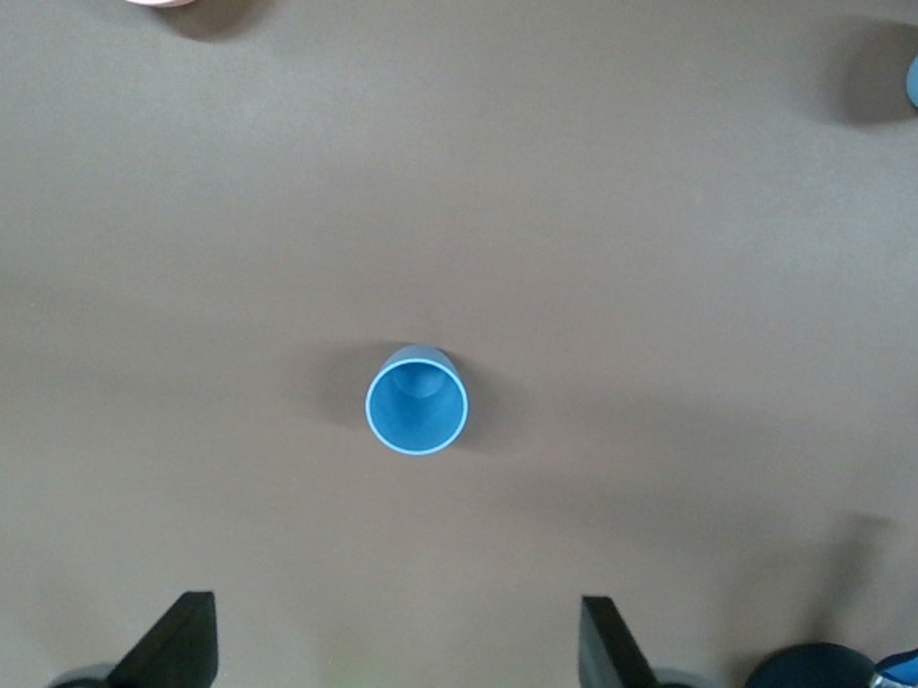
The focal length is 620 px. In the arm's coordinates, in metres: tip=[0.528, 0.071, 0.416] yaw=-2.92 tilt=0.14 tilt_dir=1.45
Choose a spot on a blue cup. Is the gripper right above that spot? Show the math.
Blue cup: pixel (417, 399)
Spot straight below the gripper: (449, 338)
Error right in the image: about -0.030 m
Error up in the image: about -0.055 m
Image right, in the arm's axes = (cos(yaw), sin(yaw)) = (cos(-2.92), sin(-2.92)) = (-0.976, -0.220)
Image up, in the arm's axes = (-sin(yaw), cos(yaw)) = (0.220, -0.976)
Move = error right * image right + error up * image up = -0.030 * (-0.976, -0.220) + (-0.055) * (0.220, -0.976) = (0.017, 0.060) m
New position = tip + move = (0.528, 0.071) + (0.017, 0.060) = (0.545, 0.131) m
Length of the move = sqrt(0.017^2 + 0.060^2) = 0.062 m
Lined up (within 0.02 m)? 0.062 >= 0.02, so no
